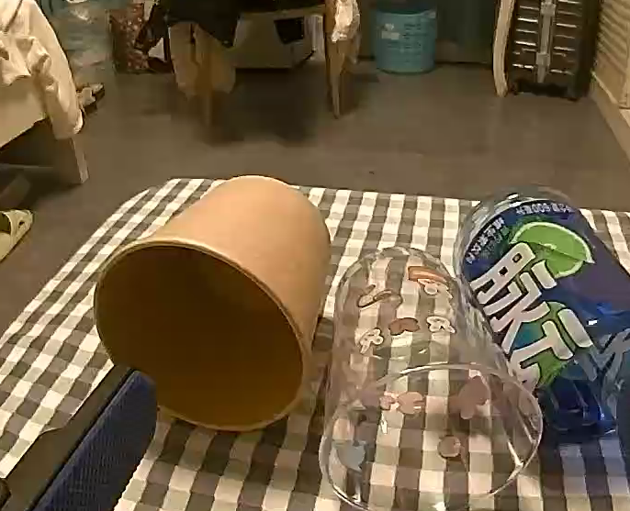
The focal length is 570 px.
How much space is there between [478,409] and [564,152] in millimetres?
1705

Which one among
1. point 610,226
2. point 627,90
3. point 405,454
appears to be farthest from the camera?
point 627,90

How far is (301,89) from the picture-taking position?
7.479 feet

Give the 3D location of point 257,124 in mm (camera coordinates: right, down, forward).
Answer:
(-209, -462, 1970)

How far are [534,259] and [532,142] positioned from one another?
1.74 m

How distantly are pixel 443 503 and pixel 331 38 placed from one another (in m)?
1.80

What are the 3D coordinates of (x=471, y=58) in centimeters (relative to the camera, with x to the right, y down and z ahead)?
(72.8, -93.0, 248.0)

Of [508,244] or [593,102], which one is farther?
[593,102]

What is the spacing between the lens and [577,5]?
6.277ft

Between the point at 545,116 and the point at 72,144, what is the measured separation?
1668 millimetres

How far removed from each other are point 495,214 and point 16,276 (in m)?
1.27

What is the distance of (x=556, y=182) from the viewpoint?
5.038ft

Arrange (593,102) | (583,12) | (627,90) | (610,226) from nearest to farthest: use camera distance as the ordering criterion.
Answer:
(610,226) → (627,90) → (583,12) → (593,102)

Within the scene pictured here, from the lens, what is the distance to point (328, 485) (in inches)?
8.15

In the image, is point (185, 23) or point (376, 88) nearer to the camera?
point (185, 23)

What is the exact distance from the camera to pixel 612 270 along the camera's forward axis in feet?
0.67

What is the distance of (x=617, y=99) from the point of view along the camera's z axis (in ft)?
5.97

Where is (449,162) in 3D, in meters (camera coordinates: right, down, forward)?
(0.408, -0.281, 1.673)

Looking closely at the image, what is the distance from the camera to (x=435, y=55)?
253.6 centimetres

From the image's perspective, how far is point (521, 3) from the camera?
199.1cm

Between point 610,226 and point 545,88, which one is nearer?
point 610,226

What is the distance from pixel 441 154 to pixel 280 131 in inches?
22.06

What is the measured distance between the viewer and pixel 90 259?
0.34m
